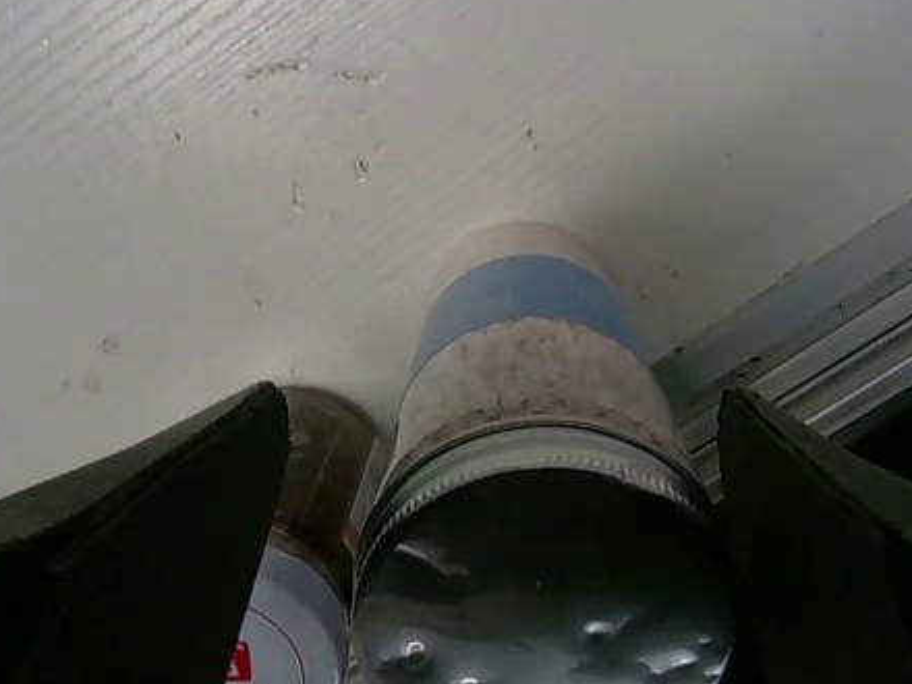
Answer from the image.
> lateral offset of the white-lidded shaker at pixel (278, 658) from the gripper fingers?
5.2 centimeters left.
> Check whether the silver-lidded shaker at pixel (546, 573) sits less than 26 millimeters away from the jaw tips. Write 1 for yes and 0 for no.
0
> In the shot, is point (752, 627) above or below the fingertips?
Below.
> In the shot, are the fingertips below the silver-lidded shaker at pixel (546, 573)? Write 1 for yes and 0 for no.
0.
